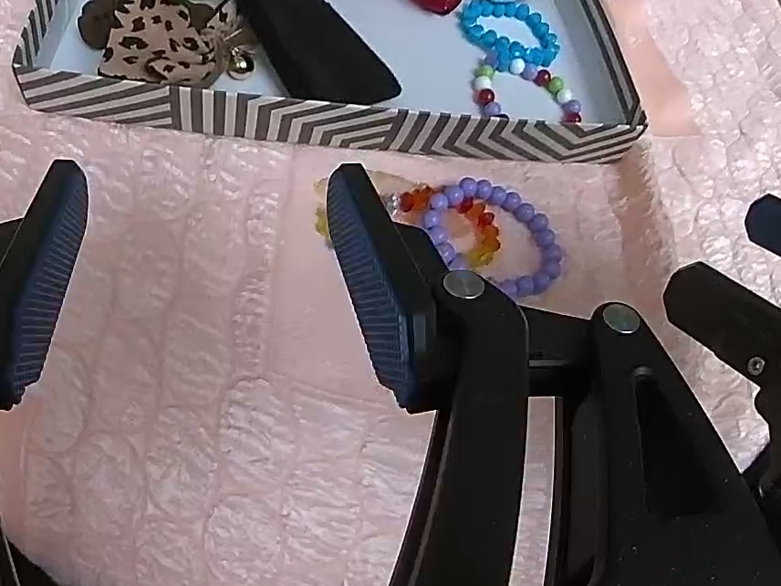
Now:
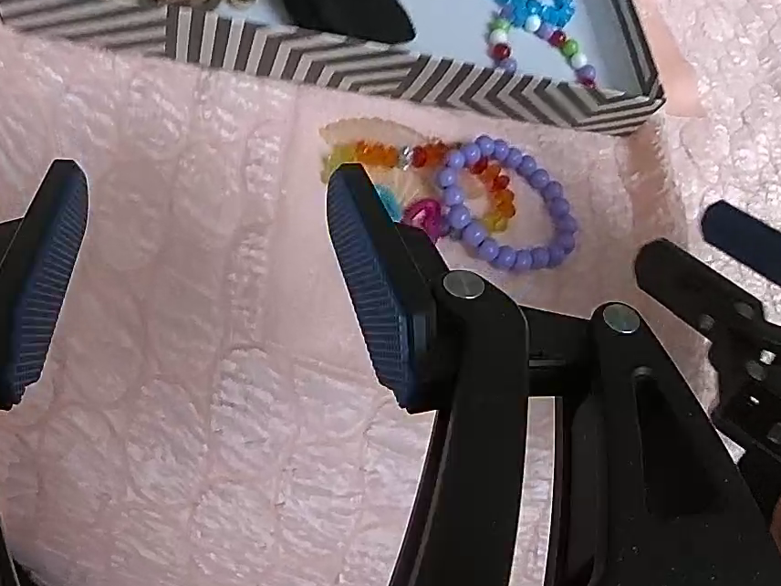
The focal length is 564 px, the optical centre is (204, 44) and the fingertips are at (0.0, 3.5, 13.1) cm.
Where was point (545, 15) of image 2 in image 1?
[529, 57]
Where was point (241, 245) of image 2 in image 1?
[244, 291]
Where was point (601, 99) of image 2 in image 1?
[581, 133]
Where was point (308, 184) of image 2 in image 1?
[304, 233]
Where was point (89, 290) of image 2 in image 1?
[112, 333]
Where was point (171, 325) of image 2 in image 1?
[184, 361]
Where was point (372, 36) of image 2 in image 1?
[358, 97]
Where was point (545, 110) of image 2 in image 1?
[528, 148]
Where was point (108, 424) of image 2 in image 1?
[130, 448]
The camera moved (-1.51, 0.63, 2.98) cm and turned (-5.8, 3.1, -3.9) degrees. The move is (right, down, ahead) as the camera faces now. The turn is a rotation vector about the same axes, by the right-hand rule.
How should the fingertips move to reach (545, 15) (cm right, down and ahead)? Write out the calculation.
Match in image 1: (529, 57)
Lens distortion: too large to triangulate
Depth ≈ 27.3 cm
Right of the camera ≈ 19.0 cm
Down from the camera ≈ -1.6 cm
Offset = (right, down, depth) - fingertips = (19.0, -1.6, 27.3) - (0.0, 3.5, 13.1) = (19.0, -5.1, 14.2) cm
Would closing now pinch that exact spot? no
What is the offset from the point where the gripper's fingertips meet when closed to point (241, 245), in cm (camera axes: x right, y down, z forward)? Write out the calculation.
Match in image 1: (244, 291)
Lens distortion: large, but it mostly cancels out here
With the camera's turn undone = (244, 291) rotated by (5.8, -3.1, 3.9) degrees = (198, 226)
Shift in x = 198 - 241 = -43 px
Pixels from centre = 198 - 204 = -6 px
Depth = (focal length * move right - pixels from centre * move ahead) / shift = (564 * (-1.51) - (-6) * 2.98) / (-43) = (-851.64 - (-17.88)) / (-43) = -833.76 / (-43) = 19.4 cm
Right of the camera ≈ 1.3 cm
Down from the camera ≈ 7.3 cm
Offset = (right, down, depth) - fingertips = (1.3, 7.3, 19.4) - (0.0, 3.5, 13.1) = (1.3, 3.8, 6.3) cm
Would closing now pinch that exact spot? no
